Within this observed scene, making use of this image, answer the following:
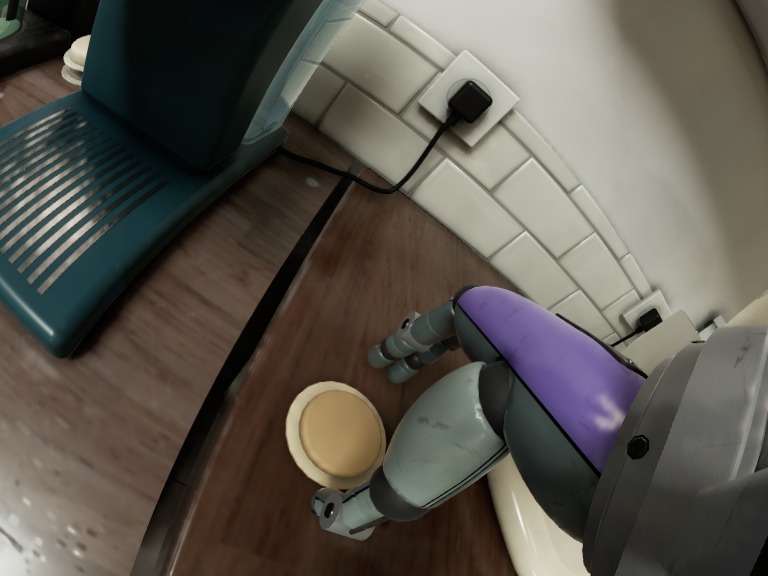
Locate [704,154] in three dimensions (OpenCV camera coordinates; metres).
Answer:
(0.452, -0.188, 0.282)

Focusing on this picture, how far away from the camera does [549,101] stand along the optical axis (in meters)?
0.31

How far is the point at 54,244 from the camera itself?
0.345 feet

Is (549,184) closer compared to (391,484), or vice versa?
(391,484)

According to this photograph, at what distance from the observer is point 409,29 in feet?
0.94

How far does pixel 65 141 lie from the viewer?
12.8cm

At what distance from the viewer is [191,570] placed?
91mm

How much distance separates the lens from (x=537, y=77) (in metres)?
0.30

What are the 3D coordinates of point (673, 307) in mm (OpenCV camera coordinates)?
(547, 37, 458)

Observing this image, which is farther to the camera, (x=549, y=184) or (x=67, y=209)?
(x=549, y=184)

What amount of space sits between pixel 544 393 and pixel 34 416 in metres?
0.20

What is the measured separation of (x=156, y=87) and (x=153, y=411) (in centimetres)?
18.8

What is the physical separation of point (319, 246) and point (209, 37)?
17.9 centimetres

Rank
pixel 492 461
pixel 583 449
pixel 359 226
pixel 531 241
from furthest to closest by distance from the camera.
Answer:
pixel 531 241 > pixel 359 226 > pixel 492 461 > pixel 583 449

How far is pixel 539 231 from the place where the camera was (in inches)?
16.63

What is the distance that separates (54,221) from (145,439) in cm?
12.1

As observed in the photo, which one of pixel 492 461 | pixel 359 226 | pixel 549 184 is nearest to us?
pixel 492 461

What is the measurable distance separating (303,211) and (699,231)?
1.913 ft

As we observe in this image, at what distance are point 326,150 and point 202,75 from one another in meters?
0.23

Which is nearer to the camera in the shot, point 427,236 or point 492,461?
point 492,461

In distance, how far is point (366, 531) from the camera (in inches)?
4.03

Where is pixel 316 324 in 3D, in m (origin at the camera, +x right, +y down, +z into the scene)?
(-0.046, 0.025, 0.221)

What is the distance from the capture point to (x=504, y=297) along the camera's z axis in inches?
4.10
